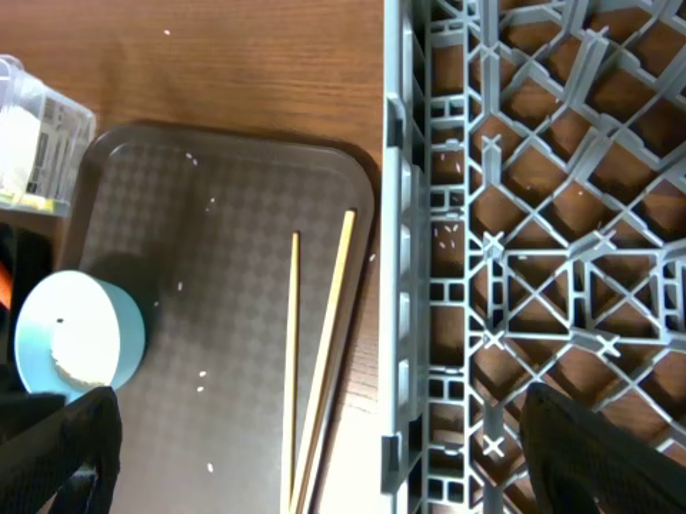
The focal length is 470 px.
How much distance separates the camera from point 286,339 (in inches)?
14.70

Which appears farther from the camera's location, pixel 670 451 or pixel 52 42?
pixel 52 42

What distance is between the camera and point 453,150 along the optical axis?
34.5 cm

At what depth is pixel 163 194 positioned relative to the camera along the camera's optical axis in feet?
1.395

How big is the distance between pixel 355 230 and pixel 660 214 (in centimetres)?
20.3

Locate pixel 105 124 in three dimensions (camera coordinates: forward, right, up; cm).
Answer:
(45.9, -24.2, 13.5)

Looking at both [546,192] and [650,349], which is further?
[546,192]

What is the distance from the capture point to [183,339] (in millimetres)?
403

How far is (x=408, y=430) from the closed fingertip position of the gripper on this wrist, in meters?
0.204

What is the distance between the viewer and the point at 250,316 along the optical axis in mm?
386

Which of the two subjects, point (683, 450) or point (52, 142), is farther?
point (52, 142)

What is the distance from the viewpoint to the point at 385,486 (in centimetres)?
24.7

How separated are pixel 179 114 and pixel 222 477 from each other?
0.327 meters

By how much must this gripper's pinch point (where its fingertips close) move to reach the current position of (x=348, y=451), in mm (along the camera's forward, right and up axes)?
(258, 8, -114)

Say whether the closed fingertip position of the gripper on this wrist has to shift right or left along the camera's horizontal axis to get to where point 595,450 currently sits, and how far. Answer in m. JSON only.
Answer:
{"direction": "right", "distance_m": 0.042}

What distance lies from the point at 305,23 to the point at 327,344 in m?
0.277

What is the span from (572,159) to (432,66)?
0.128 metres

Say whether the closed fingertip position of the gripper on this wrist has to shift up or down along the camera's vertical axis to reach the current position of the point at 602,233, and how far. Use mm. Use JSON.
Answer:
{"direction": "up", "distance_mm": 49}

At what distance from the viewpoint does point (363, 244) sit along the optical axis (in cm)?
35.9

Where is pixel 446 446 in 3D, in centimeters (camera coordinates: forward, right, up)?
(31.9, 7.0, -12.9)

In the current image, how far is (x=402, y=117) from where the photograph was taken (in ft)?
0.911

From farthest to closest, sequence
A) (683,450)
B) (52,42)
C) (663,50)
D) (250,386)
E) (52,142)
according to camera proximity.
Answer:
(52,42), (52,142), (250,386), (663,50), (683,450)

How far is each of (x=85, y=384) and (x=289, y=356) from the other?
20.2 centimetres

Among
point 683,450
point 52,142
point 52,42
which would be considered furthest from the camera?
point 52,42

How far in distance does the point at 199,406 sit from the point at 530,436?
1.154 feet

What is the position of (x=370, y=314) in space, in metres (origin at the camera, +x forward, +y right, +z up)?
(0.358, 0.021, -0.044)

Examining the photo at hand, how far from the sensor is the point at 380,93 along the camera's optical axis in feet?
1.231
